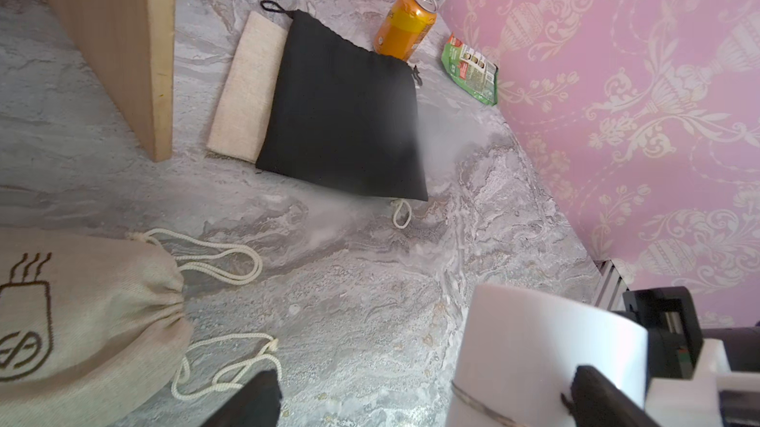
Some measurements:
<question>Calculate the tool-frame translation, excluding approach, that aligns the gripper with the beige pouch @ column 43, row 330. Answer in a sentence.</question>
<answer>You'd move 22 cm left and 6 cm down.</answer>
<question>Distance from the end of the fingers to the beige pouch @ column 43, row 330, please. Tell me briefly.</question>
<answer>roughly 24 cm</answer>
